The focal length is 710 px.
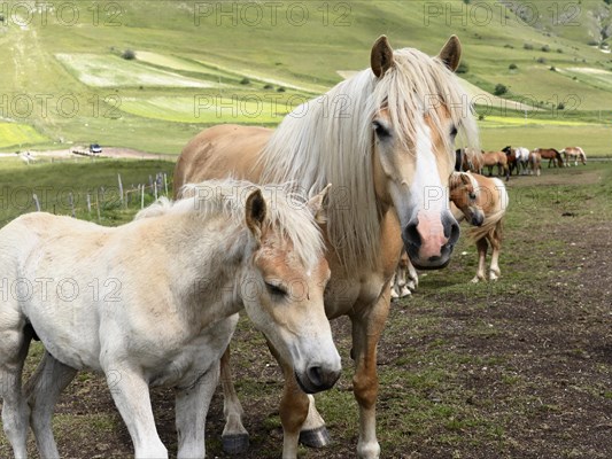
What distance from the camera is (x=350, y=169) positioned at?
4.77 meters

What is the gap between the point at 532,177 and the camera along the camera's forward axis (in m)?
35.3

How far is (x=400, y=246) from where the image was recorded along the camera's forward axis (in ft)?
17.1

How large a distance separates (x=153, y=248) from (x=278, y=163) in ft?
4.49

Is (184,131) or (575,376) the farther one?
(184,131)

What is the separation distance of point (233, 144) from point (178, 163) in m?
1.13

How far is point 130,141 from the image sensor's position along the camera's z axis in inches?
2246

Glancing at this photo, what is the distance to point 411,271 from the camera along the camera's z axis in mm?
12100

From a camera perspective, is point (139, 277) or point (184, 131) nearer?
point (139, 277)

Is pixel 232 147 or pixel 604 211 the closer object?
pixel 232 147

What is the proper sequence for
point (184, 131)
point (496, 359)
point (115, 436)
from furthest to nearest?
point (184, 131) → point (496, 359) → point (115, 436)

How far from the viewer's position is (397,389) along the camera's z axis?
23.0 ft

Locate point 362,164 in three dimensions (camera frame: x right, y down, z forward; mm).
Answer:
(370, -427, 4652)

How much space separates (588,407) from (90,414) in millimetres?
4606

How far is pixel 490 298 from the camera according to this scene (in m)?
10.7

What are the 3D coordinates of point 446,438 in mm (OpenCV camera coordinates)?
(1139, 1703, 5745)

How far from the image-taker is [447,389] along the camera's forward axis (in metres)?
6.87

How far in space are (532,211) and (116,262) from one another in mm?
18992

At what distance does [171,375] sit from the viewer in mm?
4208

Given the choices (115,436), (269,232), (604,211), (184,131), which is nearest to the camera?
(269,232)

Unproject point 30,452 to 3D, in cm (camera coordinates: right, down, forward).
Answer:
(-231, 187, 592)

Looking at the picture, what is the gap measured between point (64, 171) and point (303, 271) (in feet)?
118

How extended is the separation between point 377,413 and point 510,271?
754 cm
